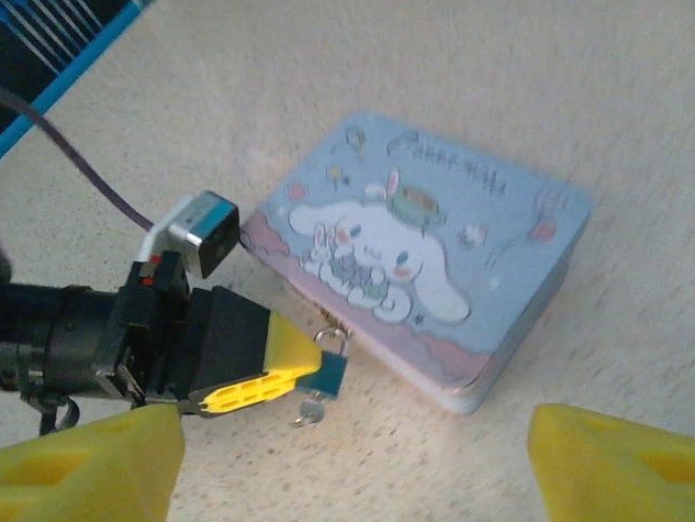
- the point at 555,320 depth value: 10.6 inches.
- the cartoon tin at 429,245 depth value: 9.2 inches.
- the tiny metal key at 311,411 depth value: 10.7 inches.
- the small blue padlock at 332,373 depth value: 9.3 inches.
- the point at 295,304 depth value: 12.9 inches.
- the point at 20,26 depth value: 24.7 inches.
